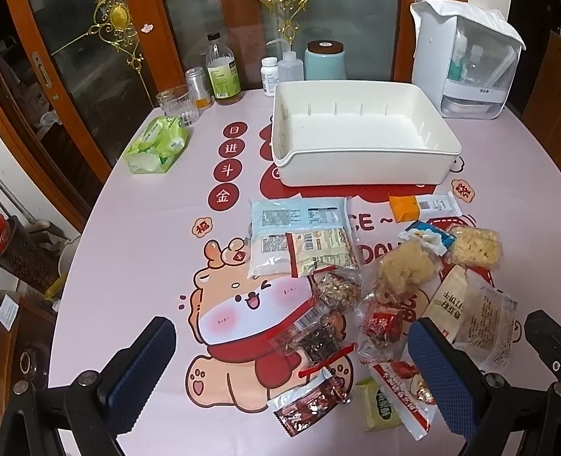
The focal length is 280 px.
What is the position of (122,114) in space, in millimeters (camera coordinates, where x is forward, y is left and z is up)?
(790, 547, 398)

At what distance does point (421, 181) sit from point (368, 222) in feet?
0.44

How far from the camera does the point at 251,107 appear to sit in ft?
2.10

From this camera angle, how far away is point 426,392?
0.20 meters

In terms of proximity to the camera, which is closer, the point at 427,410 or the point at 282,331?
the point at 427,410

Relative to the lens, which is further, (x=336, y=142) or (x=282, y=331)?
(x=336, y=142)

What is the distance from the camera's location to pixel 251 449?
242 mm

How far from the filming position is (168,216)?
45.7 centimetres

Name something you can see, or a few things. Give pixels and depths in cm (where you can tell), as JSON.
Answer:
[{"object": "glass", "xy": [178, 103]}, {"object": "orange-and-white bar", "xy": [421, 206], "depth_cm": 39.3}, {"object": "pink cartoon tablecloth", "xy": [133, 274], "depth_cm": 39.6}, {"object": "empty white bin", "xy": [363, 170], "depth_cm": 41.8}, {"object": "green tissue pack", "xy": [160, 145], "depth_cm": 53.1}, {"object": "white dispenser box", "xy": [466, 62], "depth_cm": 45.3}]

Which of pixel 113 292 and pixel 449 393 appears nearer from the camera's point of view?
pixel 449 393

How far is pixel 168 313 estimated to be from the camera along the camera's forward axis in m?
0.35

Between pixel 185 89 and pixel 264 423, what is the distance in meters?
0.71

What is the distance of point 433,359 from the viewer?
3.19 inches

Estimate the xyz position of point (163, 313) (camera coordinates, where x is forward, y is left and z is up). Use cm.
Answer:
(35.3, 16.7, -11.8)

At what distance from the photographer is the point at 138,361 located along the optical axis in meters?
0.08

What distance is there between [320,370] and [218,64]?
2.146 ft

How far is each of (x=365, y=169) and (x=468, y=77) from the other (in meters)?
0.41

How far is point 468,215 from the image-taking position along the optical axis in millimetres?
396
